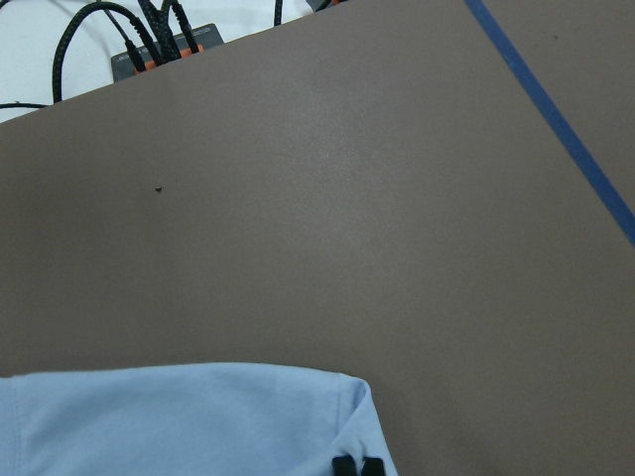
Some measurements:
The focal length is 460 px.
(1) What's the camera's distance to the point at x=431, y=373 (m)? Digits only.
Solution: 0.211
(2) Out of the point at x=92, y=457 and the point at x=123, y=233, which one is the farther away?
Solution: point at x=123, y=233
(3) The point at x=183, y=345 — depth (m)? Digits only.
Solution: 0.218
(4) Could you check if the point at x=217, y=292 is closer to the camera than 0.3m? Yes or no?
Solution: Yes.
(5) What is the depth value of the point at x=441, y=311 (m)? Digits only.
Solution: 0.221
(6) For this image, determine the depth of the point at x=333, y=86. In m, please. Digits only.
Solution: 0.270
